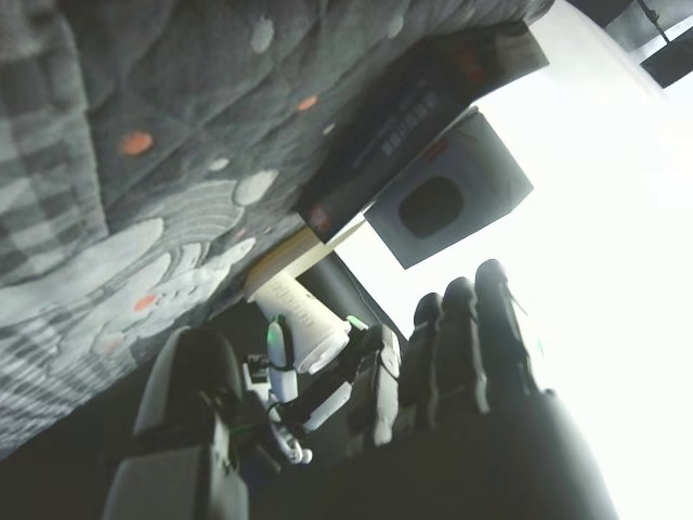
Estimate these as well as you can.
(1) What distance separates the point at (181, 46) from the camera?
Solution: ~73 millimeters.
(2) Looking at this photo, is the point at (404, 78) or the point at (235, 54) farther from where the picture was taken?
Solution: The point at (404, 78).
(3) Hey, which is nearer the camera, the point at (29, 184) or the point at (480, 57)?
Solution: The point at (29, 184).
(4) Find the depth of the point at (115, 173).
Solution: ~91 millimeters.
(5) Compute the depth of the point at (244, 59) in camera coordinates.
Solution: ~87 millimeters.
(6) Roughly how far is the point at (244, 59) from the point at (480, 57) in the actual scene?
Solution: ~127 millimeters.
